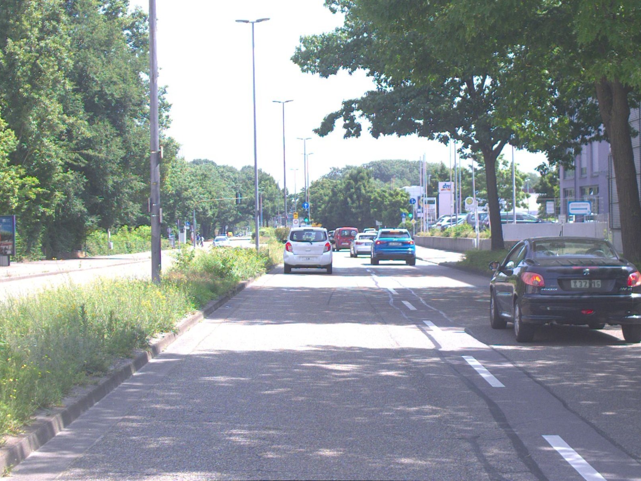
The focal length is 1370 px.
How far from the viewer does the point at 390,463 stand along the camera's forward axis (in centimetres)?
925

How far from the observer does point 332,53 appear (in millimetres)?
47522

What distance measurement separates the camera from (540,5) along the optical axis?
28.2 m

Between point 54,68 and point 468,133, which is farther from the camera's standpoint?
point 54,68

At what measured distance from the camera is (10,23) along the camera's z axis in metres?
70.8

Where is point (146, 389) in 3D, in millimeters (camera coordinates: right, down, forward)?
(-1686, 1424, 13254)

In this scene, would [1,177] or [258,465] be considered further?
[1,177]

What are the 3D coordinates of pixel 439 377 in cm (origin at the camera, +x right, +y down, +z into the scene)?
(128, 147, 1482)

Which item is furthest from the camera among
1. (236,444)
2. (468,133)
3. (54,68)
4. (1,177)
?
(54,68)

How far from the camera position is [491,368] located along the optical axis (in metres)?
15.9

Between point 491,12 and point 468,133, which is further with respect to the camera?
point 468,133

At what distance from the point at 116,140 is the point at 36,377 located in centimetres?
6903

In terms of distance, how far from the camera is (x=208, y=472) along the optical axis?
346 inches

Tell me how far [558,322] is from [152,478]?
29.8 feet

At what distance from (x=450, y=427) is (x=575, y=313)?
6032 millimetres

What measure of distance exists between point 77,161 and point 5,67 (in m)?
7.10

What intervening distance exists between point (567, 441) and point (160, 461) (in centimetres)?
319

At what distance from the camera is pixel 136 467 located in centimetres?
895

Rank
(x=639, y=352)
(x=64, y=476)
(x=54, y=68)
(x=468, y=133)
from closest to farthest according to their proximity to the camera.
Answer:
(x=64, y=476)
(x=639, y=352)
(x=468, y=133)
(x=54, y=68)

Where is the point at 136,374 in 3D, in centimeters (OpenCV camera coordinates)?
(-182, 131, 1352)

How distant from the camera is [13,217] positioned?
225 feet

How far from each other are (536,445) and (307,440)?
67.2 inches

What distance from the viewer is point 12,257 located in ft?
211
